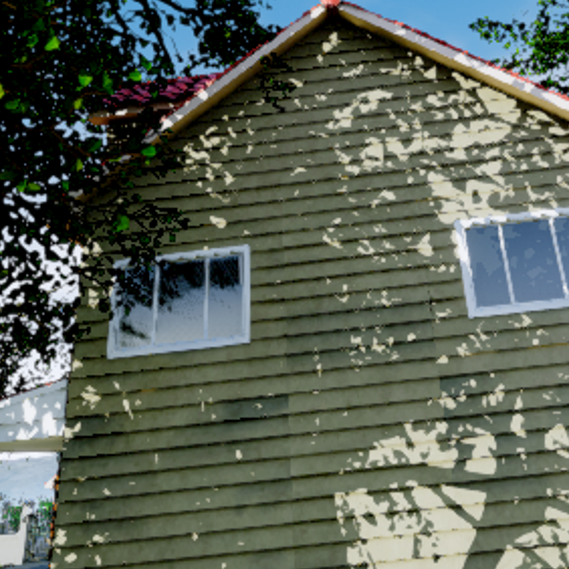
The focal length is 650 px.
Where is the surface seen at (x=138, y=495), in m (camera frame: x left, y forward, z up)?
(1.75, 9.20, -2.54)

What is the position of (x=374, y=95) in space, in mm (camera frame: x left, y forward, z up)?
(-1425, 9801, 2996)

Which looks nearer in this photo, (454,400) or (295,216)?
(454,400)

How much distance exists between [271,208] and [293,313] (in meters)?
1.62

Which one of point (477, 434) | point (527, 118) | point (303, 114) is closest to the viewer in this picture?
point (477, 434)

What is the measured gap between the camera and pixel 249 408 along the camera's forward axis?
359 inches

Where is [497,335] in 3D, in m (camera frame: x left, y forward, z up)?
(-2.87, 8.60, -0.66)

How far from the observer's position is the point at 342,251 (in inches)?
368

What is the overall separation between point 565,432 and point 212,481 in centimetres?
449

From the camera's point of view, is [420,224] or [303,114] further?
[303,114]

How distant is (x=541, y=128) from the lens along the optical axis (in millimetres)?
9088

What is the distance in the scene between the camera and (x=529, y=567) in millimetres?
7953

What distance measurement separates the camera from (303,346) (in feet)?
30.0

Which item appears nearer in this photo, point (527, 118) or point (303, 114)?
point (527, 118)

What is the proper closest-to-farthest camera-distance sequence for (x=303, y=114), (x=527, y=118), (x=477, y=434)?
(x=477, y=434)
(x=527, y=118)
(x=303, y=114)

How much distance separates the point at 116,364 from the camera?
381 inches

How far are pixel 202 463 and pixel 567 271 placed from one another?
17.9ft

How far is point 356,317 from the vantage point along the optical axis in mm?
9078

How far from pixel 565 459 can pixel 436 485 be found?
163 centimetres

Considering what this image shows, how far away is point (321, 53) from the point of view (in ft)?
33.4

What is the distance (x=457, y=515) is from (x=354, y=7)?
7549 millimetres

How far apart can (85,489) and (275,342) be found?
2.94 metres

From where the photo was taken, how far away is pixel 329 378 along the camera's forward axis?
8.97m
